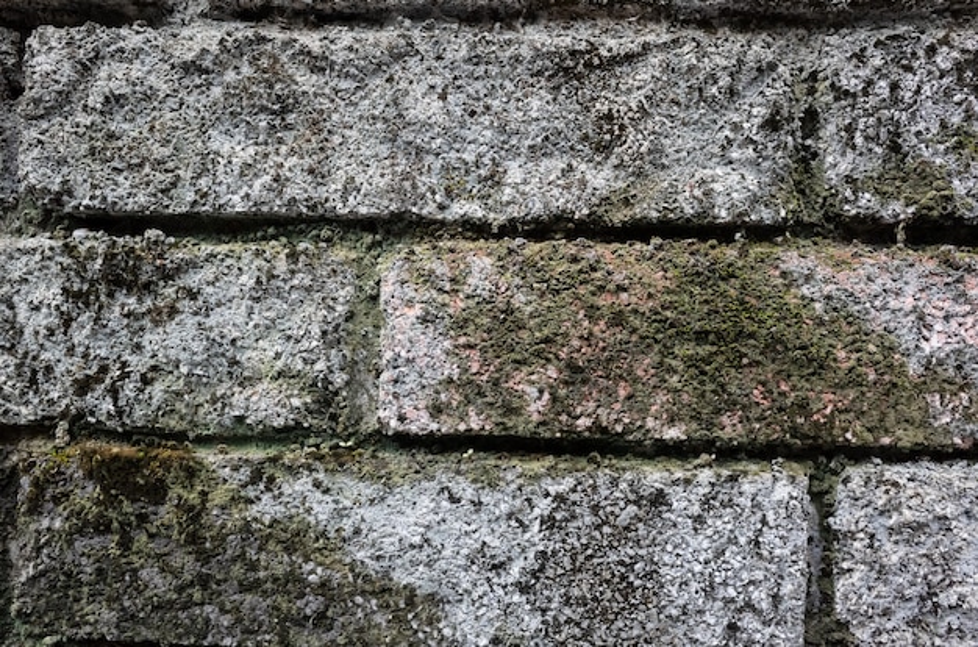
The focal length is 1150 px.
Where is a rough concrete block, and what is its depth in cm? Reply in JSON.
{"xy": [414, 122], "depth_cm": 33.6}
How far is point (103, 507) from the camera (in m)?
0.337
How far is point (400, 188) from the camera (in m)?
0.335
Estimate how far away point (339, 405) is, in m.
0.334
